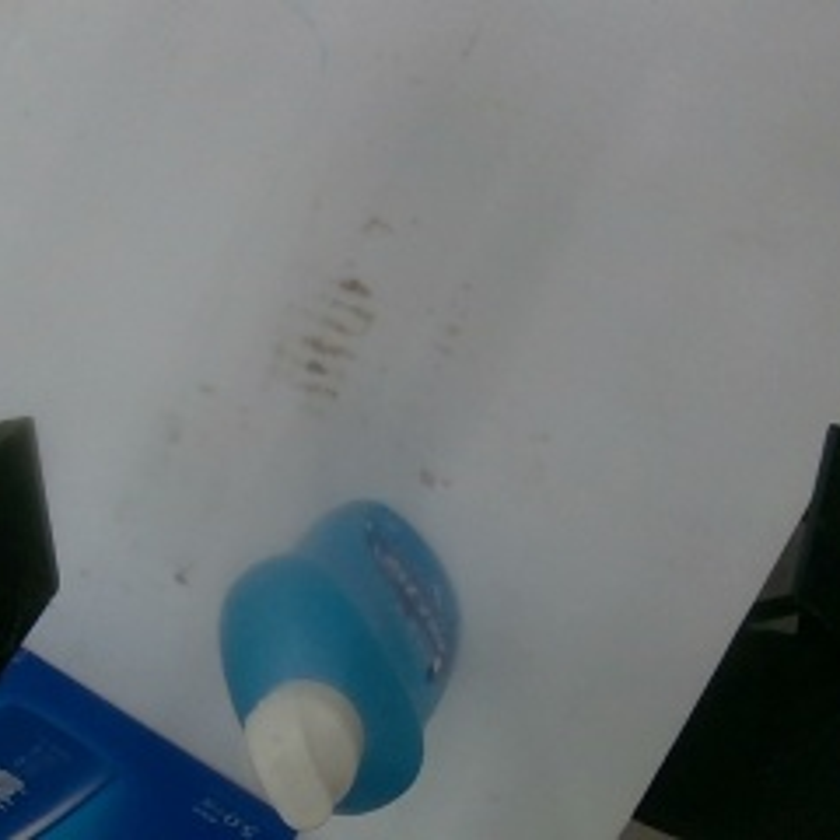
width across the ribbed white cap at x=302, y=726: 0.029 m.
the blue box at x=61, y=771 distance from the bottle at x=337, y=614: 0.204 m.
